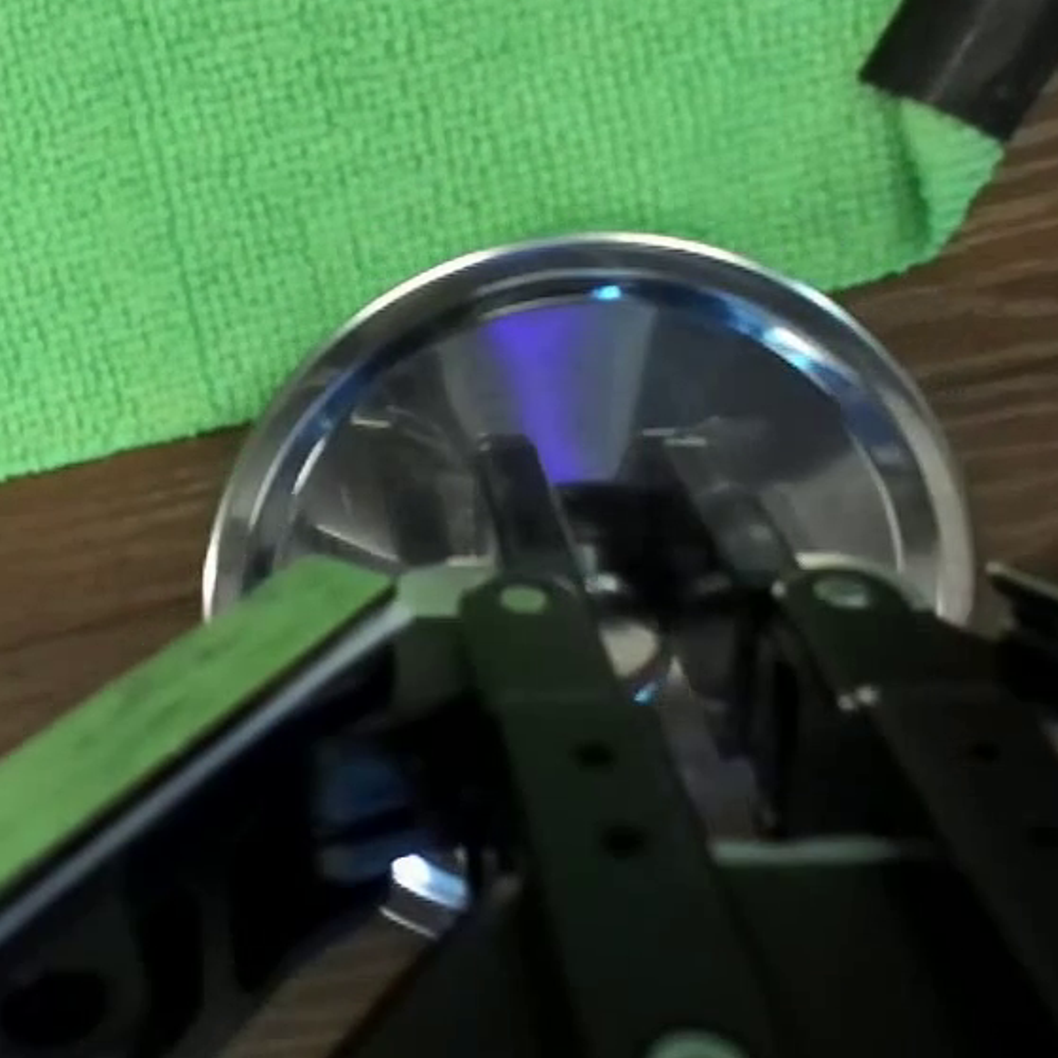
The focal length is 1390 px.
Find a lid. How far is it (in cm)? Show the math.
Pixel: (583, 343)
Endpoints: (255, 424), (938, 429)
Size in pixels = sqrt((938 - 255)^2 + (429 - 424)^2) = 683 px
Real size: about 8.5 cm
Depth = focal length * real size / size in pixels = 1390 * 8.5 / 683 = 17.3 cm
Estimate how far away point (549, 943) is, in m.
0.078
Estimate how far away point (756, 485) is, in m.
0.175
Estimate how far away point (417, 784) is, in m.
0.123
